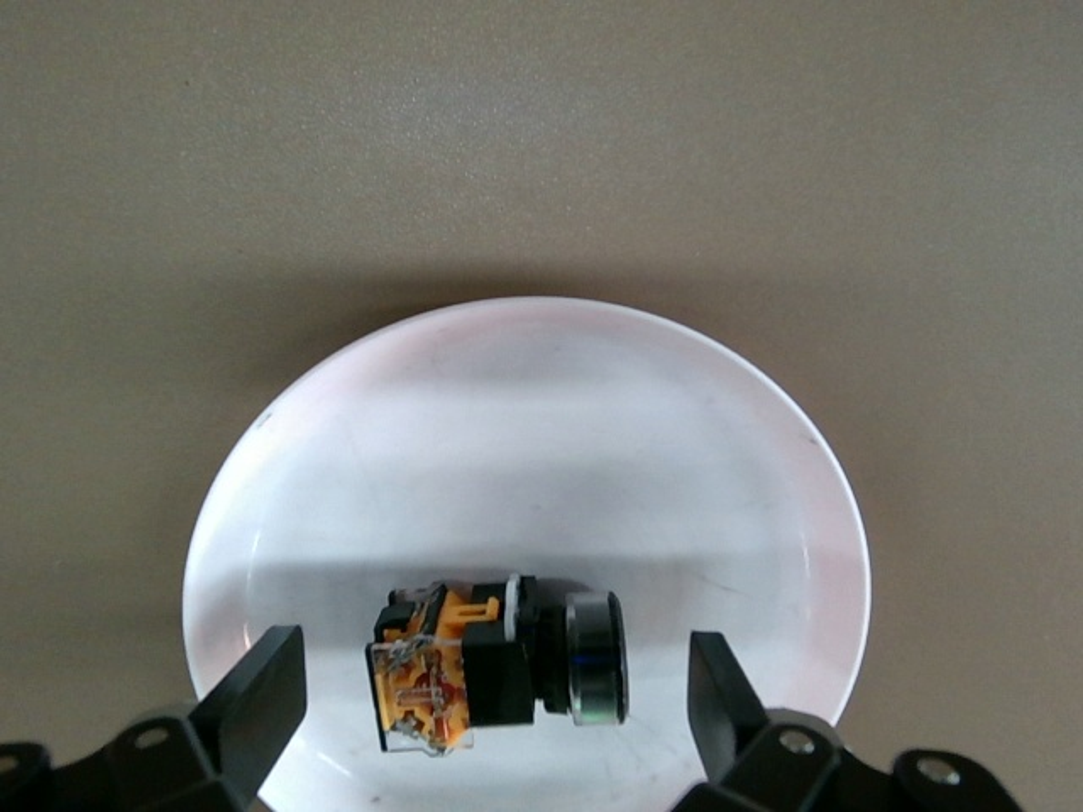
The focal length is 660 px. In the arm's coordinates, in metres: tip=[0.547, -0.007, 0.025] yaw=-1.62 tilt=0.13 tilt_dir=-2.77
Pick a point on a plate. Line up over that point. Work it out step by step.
Plate: at (581, 440)
Where the gripper would land: (502, 646)
Gap right in the picture ~ 0.023 m
Gap up in the picture ~ 0.045 m
Picture right, in the arm's axes = (cos(yaw), sin(yaw)) = (cos(-1.62), sin(-1.62)) = (-0.049, -0.999)
Picture up, in the arm's axes = (-sin(yaw), cos(yaw)) = (0.999, -0.049)
Move = gap right * picture right + gap up * picture up = 0.023 * (-0.049, -0.999) + 0.045 * (0.999, -0.049) = (0.044, -0.025) m
New position = tip + move = (0.547, -0.007) + (0.044, -0.025) = (0.591, -0.032) m
Length of the move = sqrt(0.044**2 + (-0.025)**2) = 0.051 m
Lined up before the move (within 0.02 m)? 0.051 >= 0.02, so no
